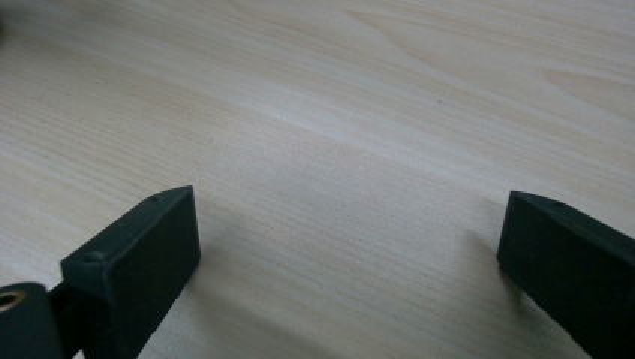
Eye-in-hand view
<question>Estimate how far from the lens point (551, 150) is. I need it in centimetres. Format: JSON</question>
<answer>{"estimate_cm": 11.4}</answer>
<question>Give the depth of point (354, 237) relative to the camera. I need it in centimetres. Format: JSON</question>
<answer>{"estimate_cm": 9.9}</answer>
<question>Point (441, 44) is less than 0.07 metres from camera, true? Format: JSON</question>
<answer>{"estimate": false}</answer>
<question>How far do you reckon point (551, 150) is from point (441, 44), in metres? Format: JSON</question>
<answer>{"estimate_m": 0.063}</answer>
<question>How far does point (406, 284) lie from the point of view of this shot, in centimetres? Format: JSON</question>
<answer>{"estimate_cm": 9.2}</answer>
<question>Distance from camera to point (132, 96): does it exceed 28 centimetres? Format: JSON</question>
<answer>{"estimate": false}</answer>
